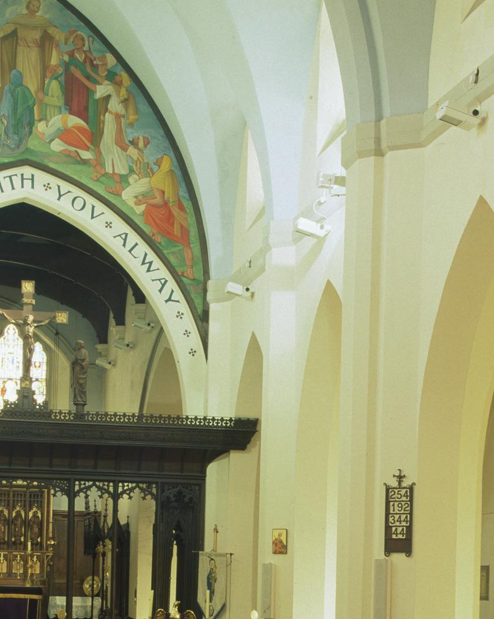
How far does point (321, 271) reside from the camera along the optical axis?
17.7m

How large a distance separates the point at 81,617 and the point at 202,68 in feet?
34.1

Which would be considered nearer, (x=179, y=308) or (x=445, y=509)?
(x=445, y=509)

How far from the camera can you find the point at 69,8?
74.0 feet

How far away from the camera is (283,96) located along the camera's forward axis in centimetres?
1880

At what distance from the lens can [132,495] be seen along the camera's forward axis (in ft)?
71.8

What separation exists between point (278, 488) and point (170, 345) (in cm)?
590

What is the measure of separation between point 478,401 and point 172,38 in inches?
354

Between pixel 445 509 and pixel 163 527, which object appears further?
pixel 163 527

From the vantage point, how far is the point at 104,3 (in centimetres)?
2169

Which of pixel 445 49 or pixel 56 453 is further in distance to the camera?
pixel 56 453

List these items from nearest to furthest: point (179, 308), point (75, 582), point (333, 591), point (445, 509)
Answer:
point (445, 509), point (333, 591), point (179, 308), point (75, 582)

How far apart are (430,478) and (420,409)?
549 millimetres

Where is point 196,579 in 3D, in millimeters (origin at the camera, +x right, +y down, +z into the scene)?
(-626, 3401, 21369)

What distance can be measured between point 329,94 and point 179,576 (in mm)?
7090

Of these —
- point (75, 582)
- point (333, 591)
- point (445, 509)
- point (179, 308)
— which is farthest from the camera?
point (75, 582)

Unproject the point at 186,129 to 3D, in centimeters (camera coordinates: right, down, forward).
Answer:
(-81, -240, 2221)

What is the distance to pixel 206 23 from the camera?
19.7 metres

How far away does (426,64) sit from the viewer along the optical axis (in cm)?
1399

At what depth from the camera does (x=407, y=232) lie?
45.6 feet

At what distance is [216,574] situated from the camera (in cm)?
2091

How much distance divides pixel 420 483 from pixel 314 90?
21.4 feet

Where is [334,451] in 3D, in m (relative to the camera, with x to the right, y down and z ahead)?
(0.98, 1.57, 18.59)
